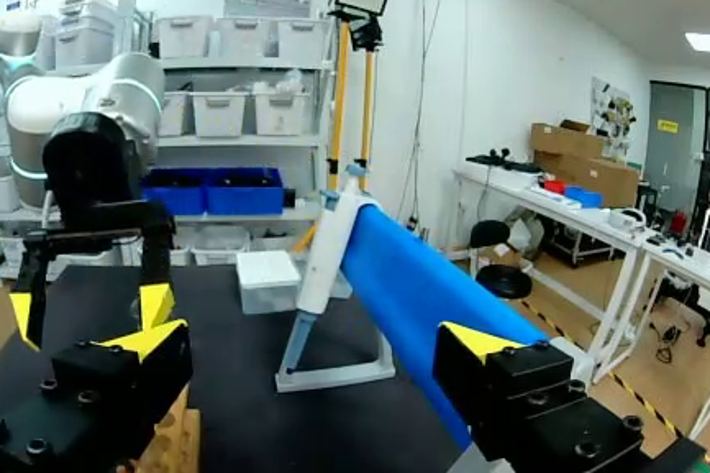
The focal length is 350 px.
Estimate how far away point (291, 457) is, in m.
0.306
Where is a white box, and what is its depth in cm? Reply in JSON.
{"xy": [218, 109], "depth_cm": 164.4}
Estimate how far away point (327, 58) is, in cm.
183.5
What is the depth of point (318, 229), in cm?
31.4
